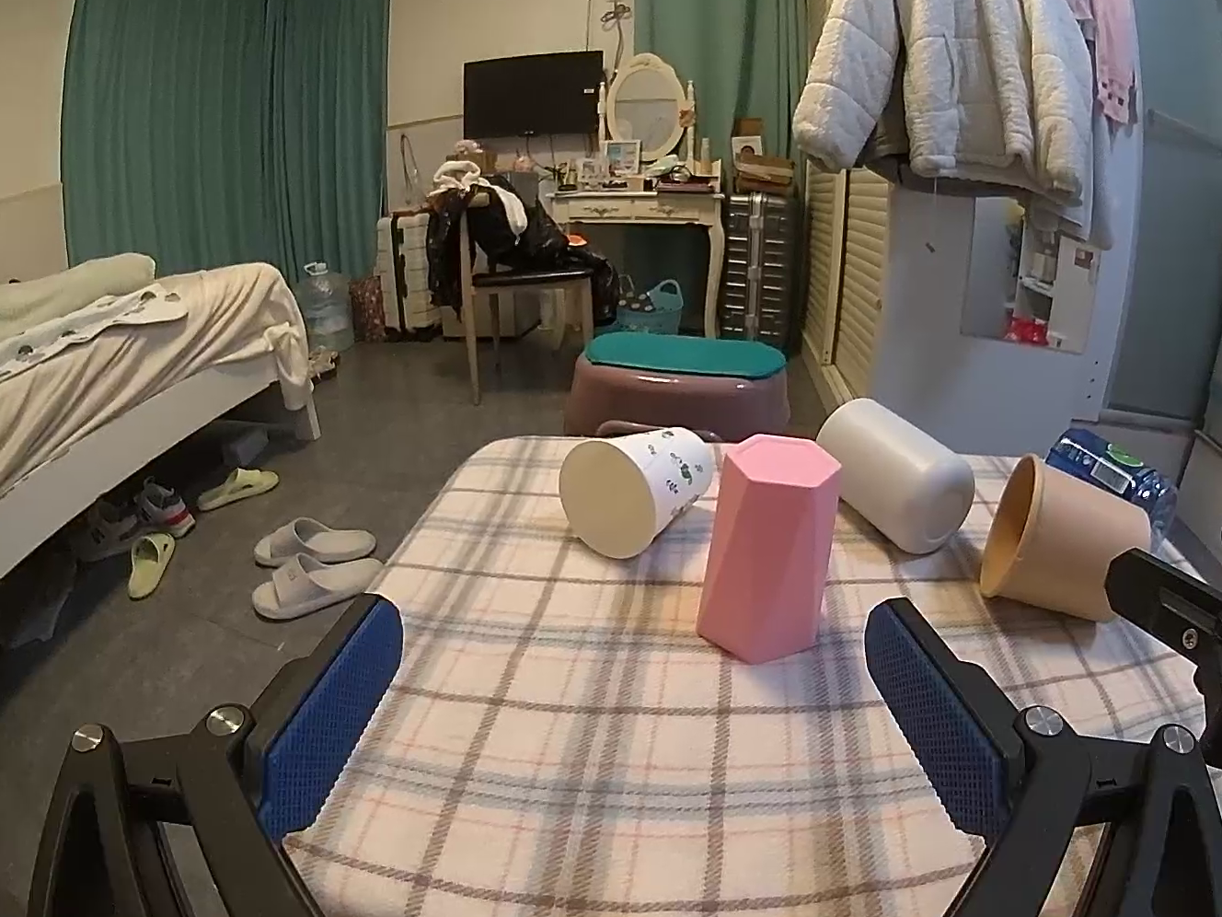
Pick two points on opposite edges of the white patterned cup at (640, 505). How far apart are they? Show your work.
Physical span: about 6.5 cm
Edge pixels: (631, 433), (646, 547)
Span in pixels = sqrt((646 - 631)^2 + (547 - 433)^2) = 115 px
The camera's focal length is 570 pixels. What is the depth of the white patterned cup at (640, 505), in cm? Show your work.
Distance from the camera = focal length * physical span / span in pixels = 570 * 6.5 / 115 = 32.2 cm
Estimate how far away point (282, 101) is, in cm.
267.7
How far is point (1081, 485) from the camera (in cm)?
24.6
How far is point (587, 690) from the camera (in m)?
0.24
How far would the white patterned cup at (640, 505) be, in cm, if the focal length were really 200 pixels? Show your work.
Distance from the camera = focal length * physical span / span in pixels = 200 * 6.5 / 115 = 11.3 cm
